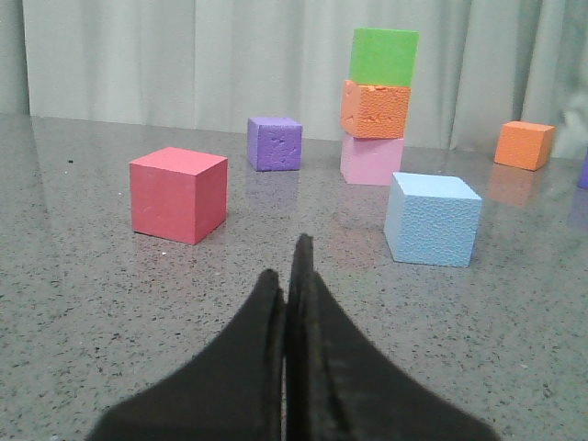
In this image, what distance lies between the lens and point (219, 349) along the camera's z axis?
0.260 ft

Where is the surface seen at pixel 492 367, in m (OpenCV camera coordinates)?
(0.111, 0.093, 0.254)

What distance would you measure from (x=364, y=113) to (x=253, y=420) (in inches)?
19.04

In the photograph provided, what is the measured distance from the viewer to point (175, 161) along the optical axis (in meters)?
0.378

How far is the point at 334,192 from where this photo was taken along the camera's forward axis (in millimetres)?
522

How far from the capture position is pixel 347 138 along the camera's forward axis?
1.845 ft

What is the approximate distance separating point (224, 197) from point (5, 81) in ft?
2.005

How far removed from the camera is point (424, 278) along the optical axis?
1.127 feet

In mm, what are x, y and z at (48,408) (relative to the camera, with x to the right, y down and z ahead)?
(-113, 95, 207)

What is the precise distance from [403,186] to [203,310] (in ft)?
0.605

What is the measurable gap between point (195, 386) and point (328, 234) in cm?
34.5

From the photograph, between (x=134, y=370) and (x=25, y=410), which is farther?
(x=134, y=370)

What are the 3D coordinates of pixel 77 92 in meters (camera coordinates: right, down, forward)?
(-0.377, -0.187, 0.789)

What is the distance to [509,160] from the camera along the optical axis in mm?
691

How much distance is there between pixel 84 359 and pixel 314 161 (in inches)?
17.84

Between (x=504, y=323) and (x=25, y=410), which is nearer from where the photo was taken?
(x=25, y=410)

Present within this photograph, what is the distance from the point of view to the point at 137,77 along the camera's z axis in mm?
772

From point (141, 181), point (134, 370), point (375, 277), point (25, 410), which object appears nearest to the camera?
point (25, 410)

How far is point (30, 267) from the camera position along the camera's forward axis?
321 millimetres

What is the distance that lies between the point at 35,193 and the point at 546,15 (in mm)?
739

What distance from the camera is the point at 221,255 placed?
1.169ft

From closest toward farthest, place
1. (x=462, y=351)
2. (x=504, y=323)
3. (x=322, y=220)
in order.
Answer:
(x=462, y=351), (x=504, y=323), (x=322, y=220)

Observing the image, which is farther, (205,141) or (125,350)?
(205,141)
